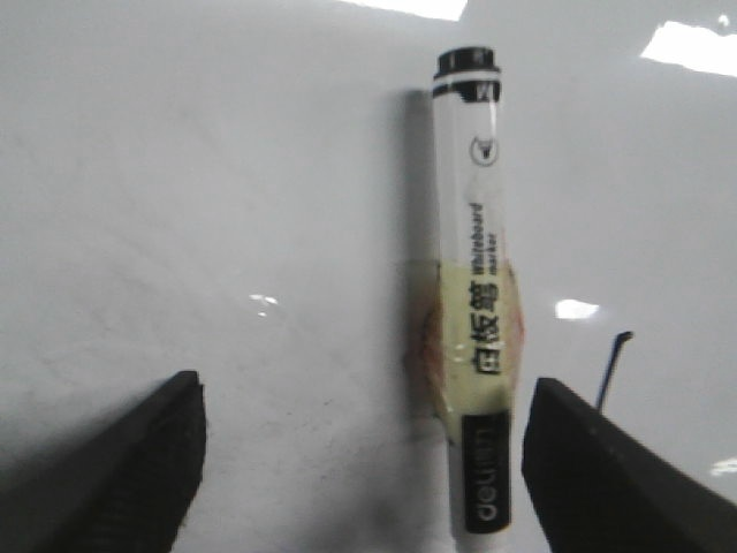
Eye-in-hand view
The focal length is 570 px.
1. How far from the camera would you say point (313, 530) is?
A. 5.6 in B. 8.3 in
A
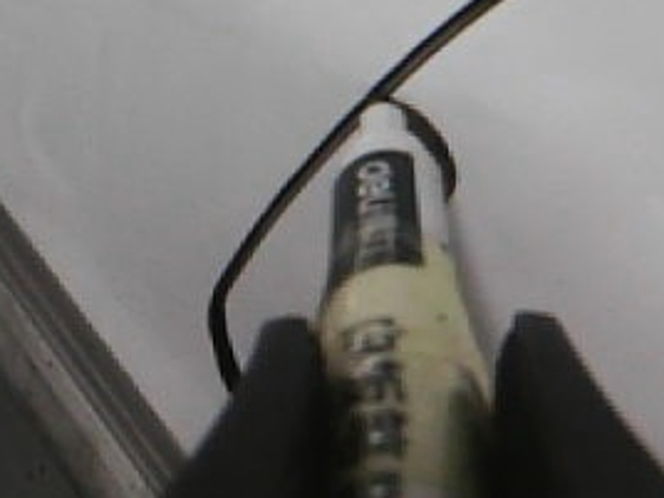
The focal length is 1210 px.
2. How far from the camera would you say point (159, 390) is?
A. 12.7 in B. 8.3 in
B
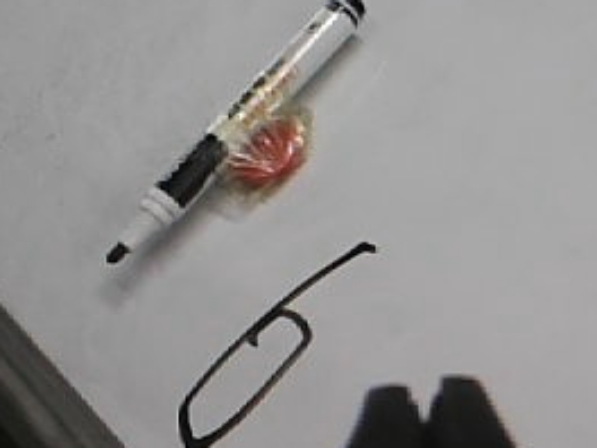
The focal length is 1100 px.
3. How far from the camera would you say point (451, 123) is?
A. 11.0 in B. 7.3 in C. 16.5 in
C
